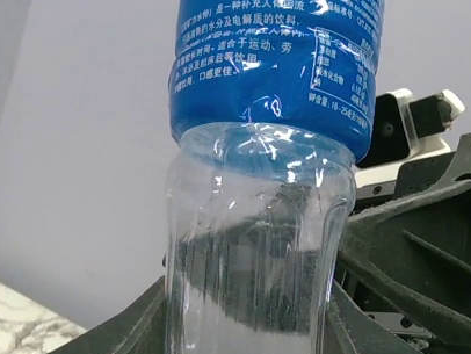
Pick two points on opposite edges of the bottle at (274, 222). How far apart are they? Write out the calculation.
Actual size ≈ 4.6 cm
Edge pixels: (167, 213), (341, 228)
Size in the image = √((341 - 167)² + (228 - 213)²) = 175 px
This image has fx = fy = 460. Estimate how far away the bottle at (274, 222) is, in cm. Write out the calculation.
Depth = focal length × actual size / size in the image = 460 × 4.6 / 175 = 12.1 cm
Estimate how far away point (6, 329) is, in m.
0.685
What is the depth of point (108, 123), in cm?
74.7
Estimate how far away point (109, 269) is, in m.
0.789
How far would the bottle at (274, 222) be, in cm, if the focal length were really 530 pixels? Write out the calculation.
Depth = focal length × actual size / size in the image = 530 × 4.6 / 175 = 13.9 cm
